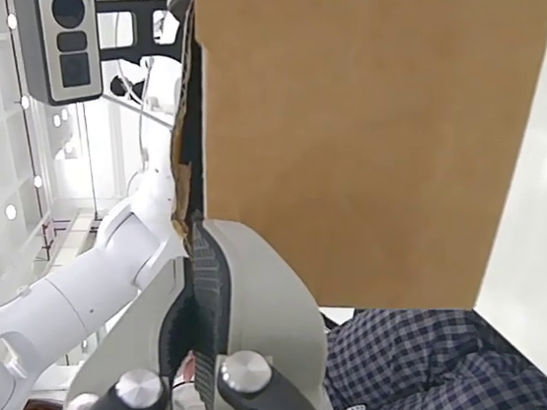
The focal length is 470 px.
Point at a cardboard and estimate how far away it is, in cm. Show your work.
Location: (358, 123)
Edge pixels: (174, 137), (517, 151)
Size in pixels = sqrt((517 - 174)^2 + (151 - 137)^2) = 343 px
Physical size: about 9.4 cm
Depth = focal length * physical size / size in pixels = 470 * 9.4 / 343 = 12.9 cm
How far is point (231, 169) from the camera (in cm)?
12.9
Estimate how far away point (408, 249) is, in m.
0.14
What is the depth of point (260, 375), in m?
0.08
